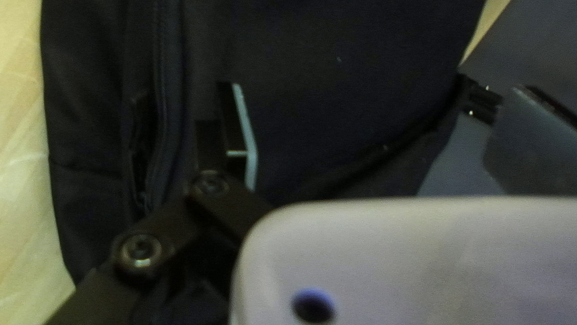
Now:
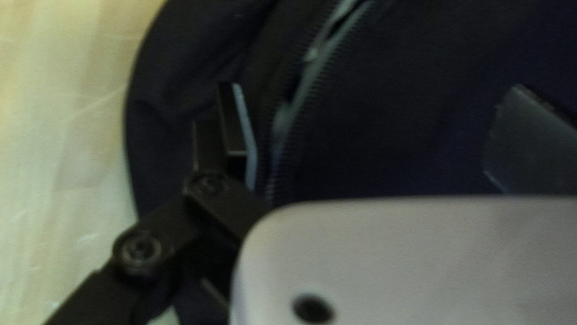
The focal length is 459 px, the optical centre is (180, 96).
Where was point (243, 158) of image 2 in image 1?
on the gripper
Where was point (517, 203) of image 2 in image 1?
on the gripper
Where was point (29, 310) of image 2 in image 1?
out of view
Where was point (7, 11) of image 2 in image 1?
out of view
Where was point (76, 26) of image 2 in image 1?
out of view
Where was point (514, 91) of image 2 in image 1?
on the gripper
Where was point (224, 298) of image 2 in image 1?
on the gripper
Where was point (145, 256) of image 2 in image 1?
on the gripper
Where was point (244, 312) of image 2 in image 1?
on the gripper
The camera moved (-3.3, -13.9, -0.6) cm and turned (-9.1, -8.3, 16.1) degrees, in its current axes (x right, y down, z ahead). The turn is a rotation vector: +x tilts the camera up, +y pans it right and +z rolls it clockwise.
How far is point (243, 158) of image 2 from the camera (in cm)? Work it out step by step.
Same point in image 1: it moves with the camera, so can't triangulate
Depth by eye ≈ 12.1 cm
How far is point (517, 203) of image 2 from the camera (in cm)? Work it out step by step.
Same point in image 1: it moves with the camera, so can't triangulate
Depth by eye ≈ 8.9 cm
